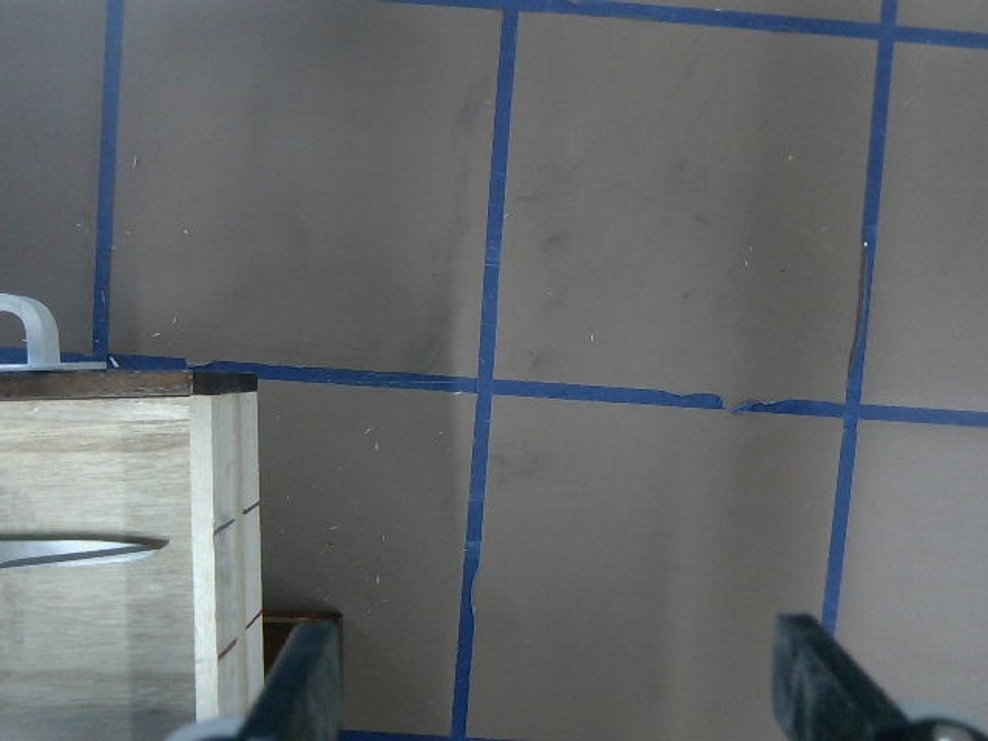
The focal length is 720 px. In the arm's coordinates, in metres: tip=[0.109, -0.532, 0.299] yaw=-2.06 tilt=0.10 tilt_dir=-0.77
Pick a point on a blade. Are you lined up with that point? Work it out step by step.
Blade: pixel (19, 548)
Where the gripper would land: (507, 458)
Gap right in the picture ≈ -0.238 m
Gap up in the picture ≈ -0.023 m
Picture right, in the arm's axes = (cos(yaw), sin(yaw)) = (cos(-2.06), sin(-2.06)) = (-0.470, -0.883)
Picture up, in the arm's axes = (-sin(yaw), cos(yaw)) = (0.883, -0.470)
Move = gap right × picture right + gap up × picture up = -0.238 × (-0.470, -0.883) + (-0.023) × (0.883, -0.470) = (0.092, 0.221) m
New position = tip + move = (0.109, -0.532) + (0.092, 0.221) = (0.201, -0.311) m
Length of the move = √(0.092² + 0.221²) = 0.239 m
Lined up (within 0.02 m)? 0.239 ≥ 0.02, so no
